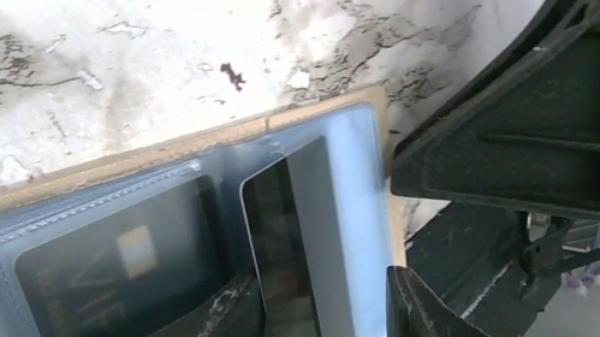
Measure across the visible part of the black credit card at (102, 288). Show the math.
Real size ≈ 4.8 cm
Edge pixels: (34, 318), (216, 240)
Size in the image = √((216 − 34)² + (318 − 240)²) = 198 px
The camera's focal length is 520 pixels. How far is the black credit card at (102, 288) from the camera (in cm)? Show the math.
Distance = focal length × real size ÷ size in the image = 520 × 4.8 ÷ 198 = 12.6 cm
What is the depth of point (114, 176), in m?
0.131
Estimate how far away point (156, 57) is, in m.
0.134
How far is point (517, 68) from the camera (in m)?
0.167
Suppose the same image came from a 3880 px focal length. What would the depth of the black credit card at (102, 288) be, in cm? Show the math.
Distance = focal length × real size ÷ size in the image = 3880 × 4.8 ÷ 198 = 94.1 cm
